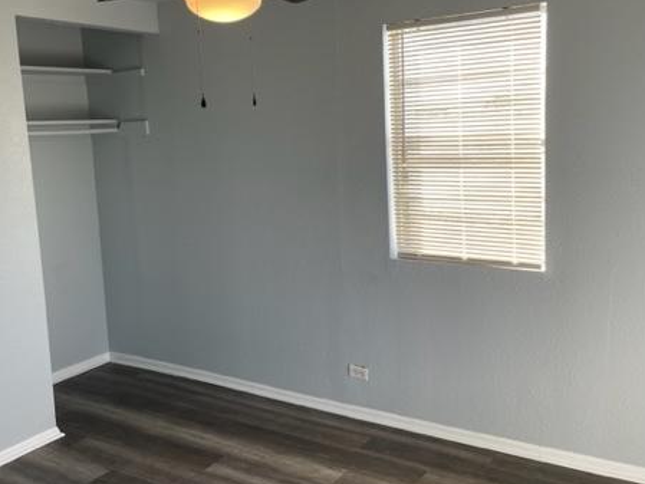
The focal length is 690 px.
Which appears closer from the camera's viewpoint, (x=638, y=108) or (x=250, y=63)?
(x=638, y=108)

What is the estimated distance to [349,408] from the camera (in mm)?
4092

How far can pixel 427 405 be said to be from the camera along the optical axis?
382 cm

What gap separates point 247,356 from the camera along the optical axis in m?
4.46

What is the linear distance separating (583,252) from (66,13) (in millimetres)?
3053

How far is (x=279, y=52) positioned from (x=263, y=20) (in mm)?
220

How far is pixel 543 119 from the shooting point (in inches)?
127

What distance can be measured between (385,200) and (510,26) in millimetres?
1074

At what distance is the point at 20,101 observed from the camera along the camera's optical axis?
3.61 metres

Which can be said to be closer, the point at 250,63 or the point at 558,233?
the point at 558,233

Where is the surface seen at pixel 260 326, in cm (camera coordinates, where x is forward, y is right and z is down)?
(436, -39, 54)

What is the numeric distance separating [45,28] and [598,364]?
3.99m

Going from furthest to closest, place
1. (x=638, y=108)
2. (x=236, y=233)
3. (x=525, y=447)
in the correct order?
(x=236, y=233), (x=525, y=447), (x=638, y=108)

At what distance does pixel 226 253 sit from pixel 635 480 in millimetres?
2588

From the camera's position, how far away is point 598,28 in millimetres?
3040

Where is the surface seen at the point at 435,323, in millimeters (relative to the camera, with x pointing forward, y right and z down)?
(3701, 604, 436)

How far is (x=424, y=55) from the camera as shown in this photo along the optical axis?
3490mm

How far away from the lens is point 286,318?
13.9 ft

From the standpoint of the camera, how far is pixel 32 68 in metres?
4.17

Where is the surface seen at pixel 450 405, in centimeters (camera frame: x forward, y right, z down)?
(374, 69, 88)

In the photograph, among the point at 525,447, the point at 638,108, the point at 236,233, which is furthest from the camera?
the point at 236,233

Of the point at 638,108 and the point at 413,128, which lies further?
the point at 413,128

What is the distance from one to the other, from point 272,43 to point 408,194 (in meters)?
1.21
